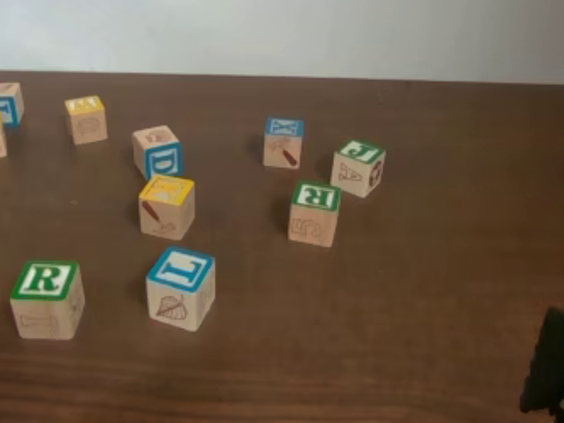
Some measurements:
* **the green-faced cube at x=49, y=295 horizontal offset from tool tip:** 3.8 inches to the left
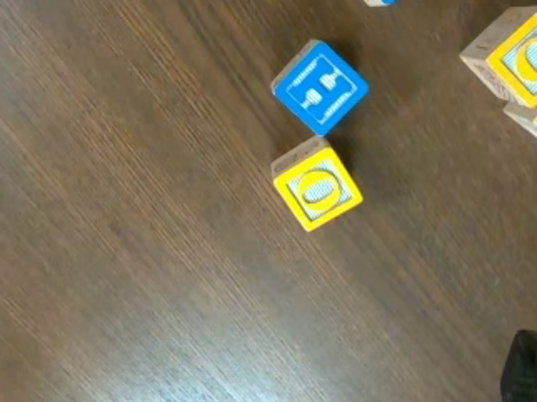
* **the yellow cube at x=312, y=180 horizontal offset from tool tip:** 1.9 inches to the right
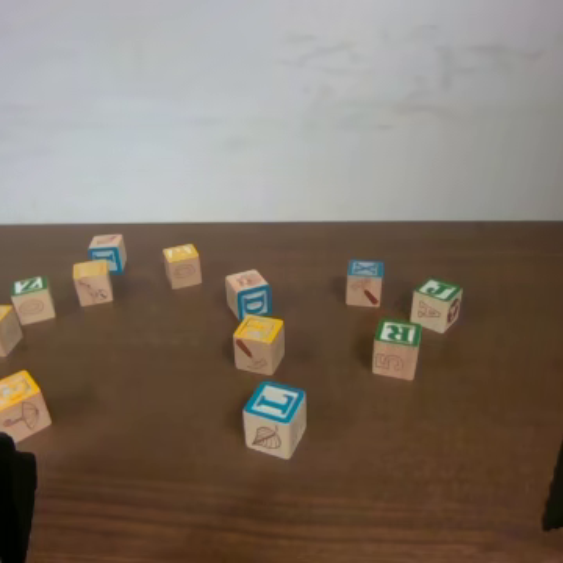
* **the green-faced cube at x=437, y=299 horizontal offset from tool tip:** 5.5 inches to the right
